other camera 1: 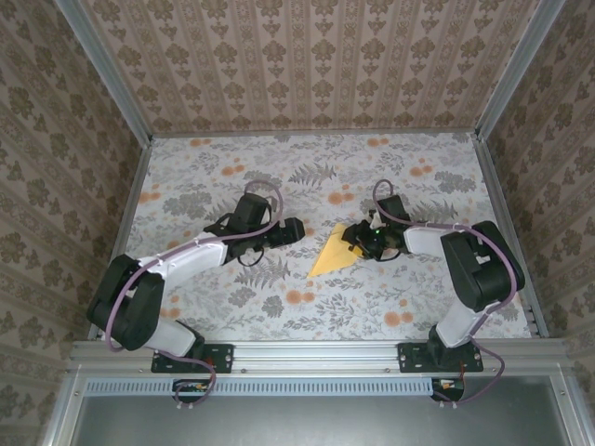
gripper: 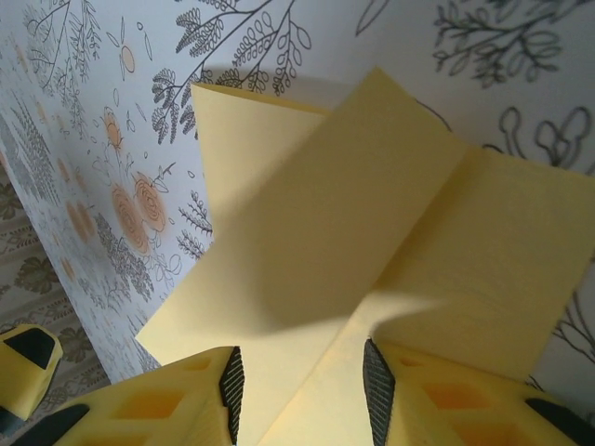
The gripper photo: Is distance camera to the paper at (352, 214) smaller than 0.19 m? Yes.
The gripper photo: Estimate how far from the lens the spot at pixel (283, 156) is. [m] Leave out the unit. 0.087
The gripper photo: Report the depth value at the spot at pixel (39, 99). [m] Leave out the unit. 0.246
